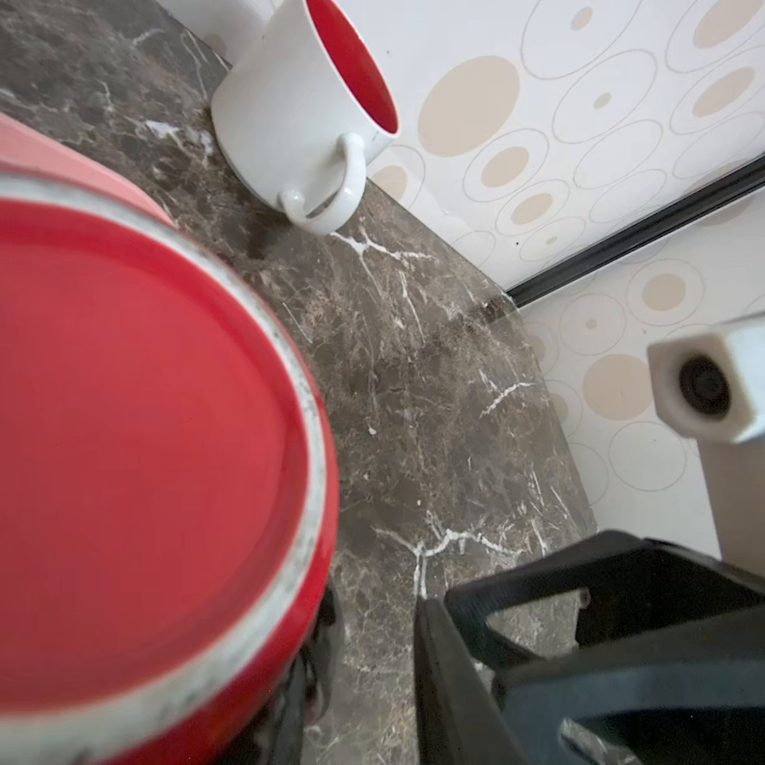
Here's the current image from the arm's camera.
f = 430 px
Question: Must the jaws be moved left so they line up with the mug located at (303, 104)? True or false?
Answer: true

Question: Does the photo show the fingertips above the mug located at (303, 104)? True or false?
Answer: false

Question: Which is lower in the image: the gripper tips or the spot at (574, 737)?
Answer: the spot at (574, 737)

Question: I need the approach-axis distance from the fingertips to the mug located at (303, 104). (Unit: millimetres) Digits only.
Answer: 189

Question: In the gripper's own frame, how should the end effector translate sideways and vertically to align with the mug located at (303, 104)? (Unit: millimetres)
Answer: left: 25, then up: 108

